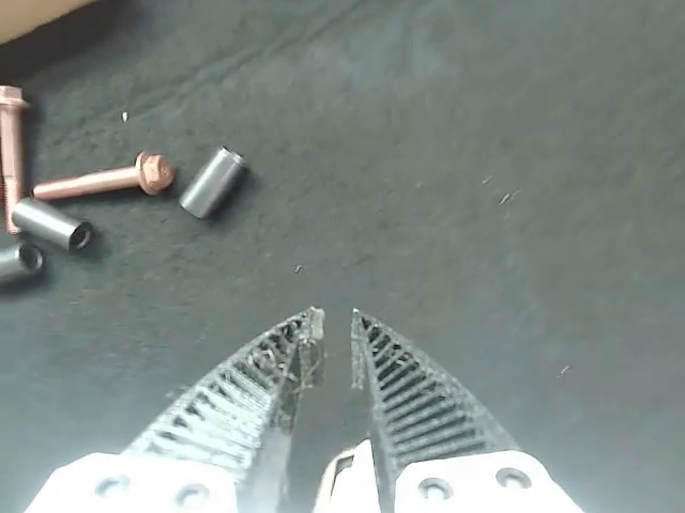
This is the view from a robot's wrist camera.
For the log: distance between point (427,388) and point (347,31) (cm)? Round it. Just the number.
20
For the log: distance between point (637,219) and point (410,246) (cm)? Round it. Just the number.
11
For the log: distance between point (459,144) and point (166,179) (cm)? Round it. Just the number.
15
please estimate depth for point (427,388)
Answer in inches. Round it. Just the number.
4
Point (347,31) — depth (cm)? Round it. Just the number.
24
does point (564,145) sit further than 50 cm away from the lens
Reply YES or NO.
NO
